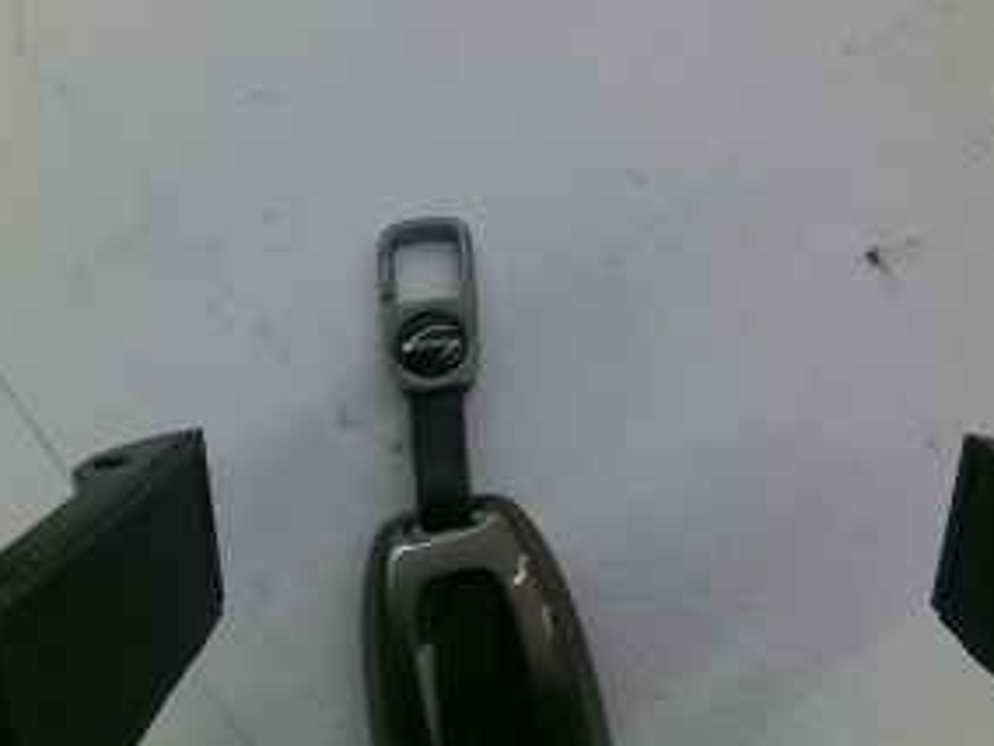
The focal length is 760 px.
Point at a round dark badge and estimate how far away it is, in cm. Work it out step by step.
Pixel: (432, 344)
Edges: (397, 344), (467, 344)
Apparent size = 467 - 397 = 70 px
Real size ≈ 1.5 cm
Distance = focal length × real size / apparent size = 760 × 1.5 / 70 = 16.3 cm
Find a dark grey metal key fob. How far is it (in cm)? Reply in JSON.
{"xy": [481, 688], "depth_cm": 13.6}
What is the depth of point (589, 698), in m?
0.134
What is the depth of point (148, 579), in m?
0.079
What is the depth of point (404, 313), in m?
0.165
